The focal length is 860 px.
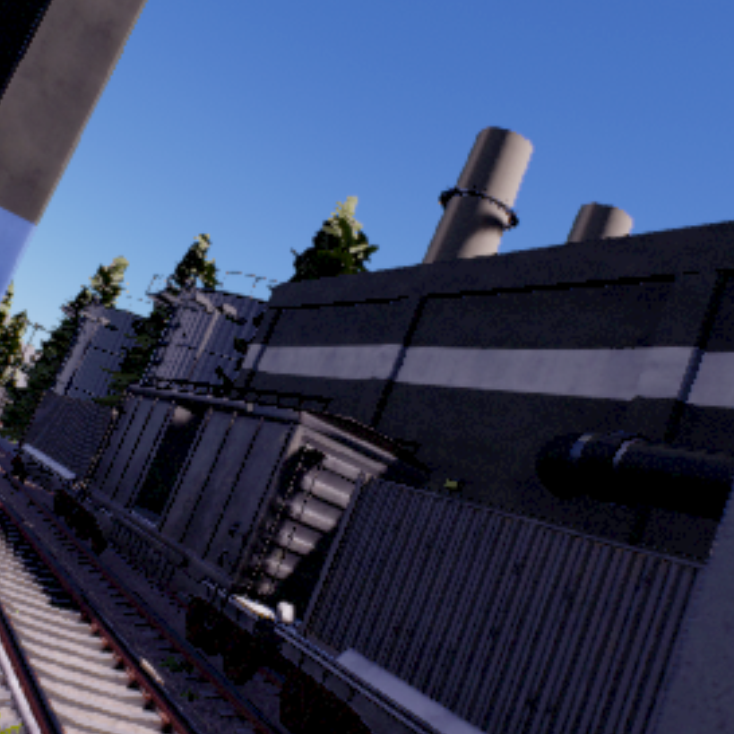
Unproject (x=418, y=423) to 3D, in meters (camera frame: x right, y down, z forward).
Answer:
(1.13, 1.39, 21.62)

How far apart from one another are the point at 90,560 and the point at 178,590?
6.69 meters

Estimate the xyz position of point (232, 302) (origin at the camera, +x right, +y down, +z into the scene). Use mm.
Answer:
(-6623, -3110, 40694)

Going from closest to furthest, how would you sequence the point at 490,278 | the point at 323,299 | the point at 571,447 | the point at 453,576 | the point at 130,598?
the point at 453,576
the point at 571,447
the point at 130,598
the point at 490,278
the point at 323,299

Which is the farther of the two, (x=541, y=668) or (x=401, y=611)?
(x=401, y=611)

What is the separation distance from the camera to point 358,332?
26.0 m

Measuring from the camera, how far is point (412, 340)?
23473mm

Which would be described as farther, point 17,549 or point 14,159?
point 17,549

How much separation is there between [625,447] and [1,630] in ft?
32.1

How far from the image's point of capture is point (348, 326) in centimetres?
2675

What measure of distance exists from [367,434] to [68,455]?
16417 millimetres

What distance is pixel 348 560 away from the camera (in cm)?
1296

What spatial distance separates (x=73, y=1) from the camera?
9556mm

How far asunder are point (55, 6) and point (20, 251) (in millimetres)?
2839

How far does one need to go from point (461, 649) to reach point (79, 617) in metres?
7.40

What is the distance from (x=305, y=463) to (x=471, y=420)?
580cm

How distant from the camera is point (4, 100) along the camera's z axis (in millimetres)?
9179

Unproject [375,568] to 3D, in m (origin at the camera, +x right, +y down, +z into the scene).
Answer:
(0.04, 2.88, 12.42)

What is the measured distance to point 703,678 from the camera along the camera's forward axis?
1.87 feet

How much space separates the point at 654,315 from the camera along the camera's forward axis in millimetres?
17091

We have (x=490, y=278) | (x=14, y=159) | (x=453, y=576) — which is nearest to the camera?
(x=14, y=159)

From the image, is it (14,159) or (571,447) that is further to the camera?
(571,447)

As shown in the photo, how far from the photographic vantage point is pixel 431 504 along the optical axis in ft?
39.4
